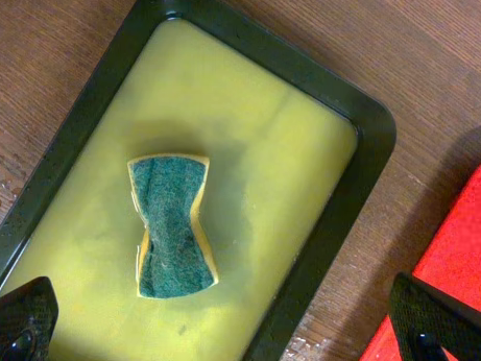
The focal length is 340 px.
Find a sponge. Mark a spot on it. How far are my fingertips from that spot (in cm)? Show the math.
Where the fingertips would meet: at (221, 293), depth: about 9.5 cm
Sponge: at (169, 227), depth: about 21.3 cm
Ahead = object depth - fingertip depth = 21.3 - 9.5 = 11.8 cm
Right of the fingertips: about -3.4 cm
Down from the fingertips: about 0.0 cm
Straight-line distance = sqrt(ahead^2 + right^2 + down^2) = sqrt(11.8^2 + (-3.4)^2 + 0.0^2) = 12.3 cm
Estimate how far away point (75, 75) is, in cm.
23.8
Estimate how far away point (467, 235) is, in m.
0.272
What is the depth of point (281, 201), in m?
0.252
